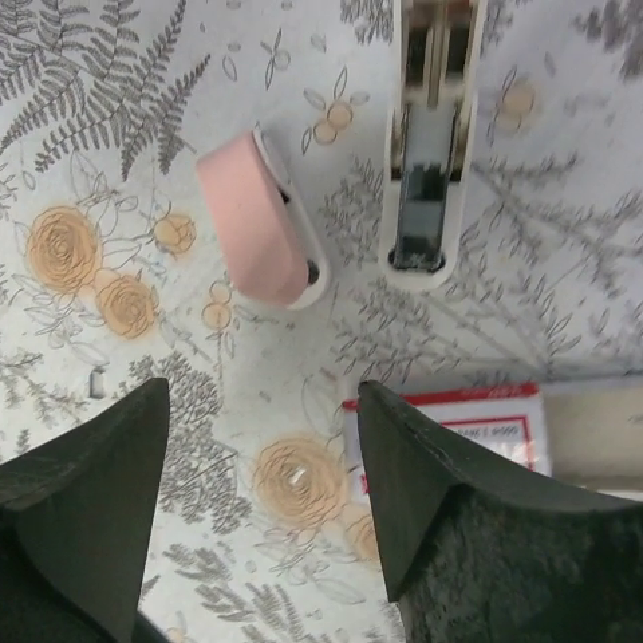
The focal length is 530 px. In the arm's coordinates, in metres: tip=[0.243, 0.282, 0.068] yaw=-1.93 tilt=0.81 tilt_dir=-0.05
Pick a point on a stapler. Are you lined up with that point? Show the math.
Stapler: pixel (440, 32)
Going straight down, the gripper lands at: (312, 357)
Error right in the picture ≈ 0.045 m
Error up in the picture ≈ 0.096 m
Picture right, in the arm's axes = (cos(yaw), sin(yaw)) = (cos(-1.93), sin(-1.93)) = (-0.352, -0.936)
Picture up, in the arm's axes = (-sin(yaw), cos(yaw)) = (0.936, -0.352)
Move = error right * picture right + error up * picture up = 0.045 * (-0.352, -0.936) + 0.096 * (0.936, -0.352) = (0.074, -0.076) m
Goal = tip + move = (0.243, 0.282) + (0.074, -0.076) = (0.317, 0.206) m
Length of the move = sqrt(0.074^2 + (-0.076)^2) = 0.106 m
Lined up (within 0.02 m)? 0.106 >= 0.02, so no
